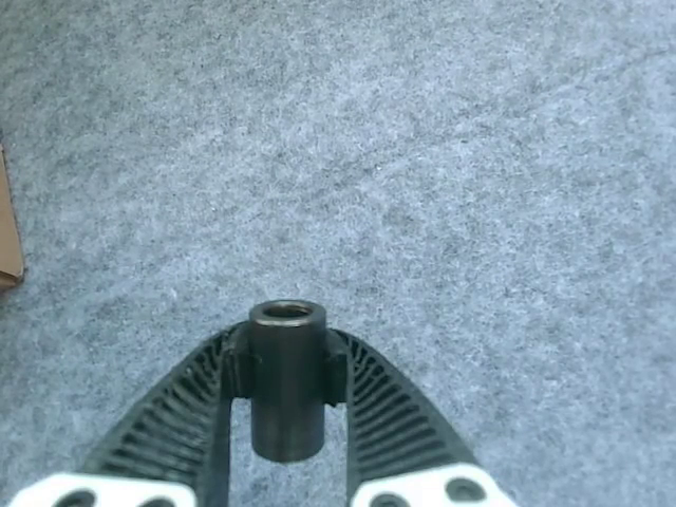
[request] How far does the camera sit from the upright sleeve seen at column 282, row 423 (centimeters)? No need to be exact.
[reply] around 12 centimeters
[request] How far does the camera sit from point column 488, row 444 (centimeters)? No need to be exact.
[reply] around 15 centimeters
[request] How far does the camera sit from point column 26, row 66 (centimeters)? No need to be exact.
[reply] around 24 centimeters
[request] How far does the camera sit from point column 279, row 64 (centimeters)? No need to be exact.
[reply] around 21 centimeters
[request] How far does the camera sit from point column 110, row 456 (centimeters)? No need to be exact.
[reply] around 8 centimeters
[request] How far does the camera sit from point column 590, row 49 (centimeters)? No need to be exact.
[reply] around 18 centimeters
